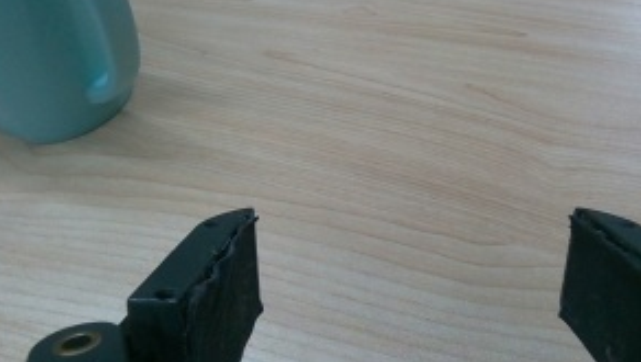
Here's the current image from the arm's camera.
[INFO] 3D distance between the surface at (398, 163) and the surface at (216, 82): 114 mm.
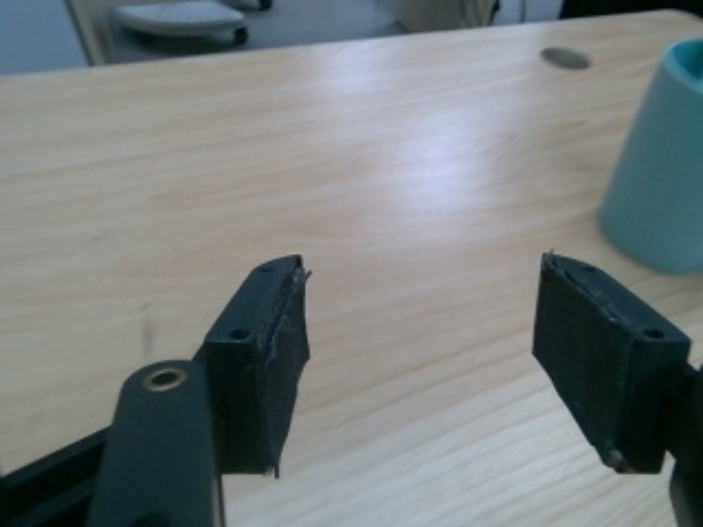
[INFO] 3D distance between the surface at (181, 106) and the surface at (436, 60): 228 mm.
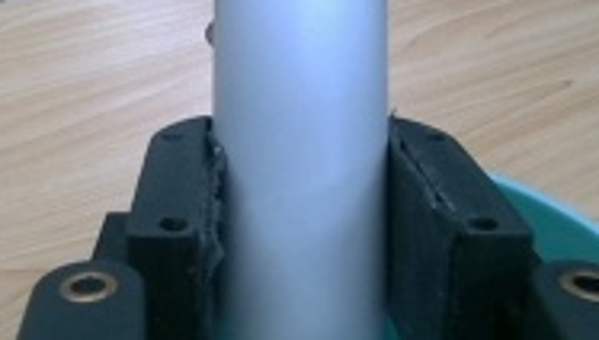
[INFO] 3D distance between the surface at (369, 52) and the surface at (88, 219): 169 mm.
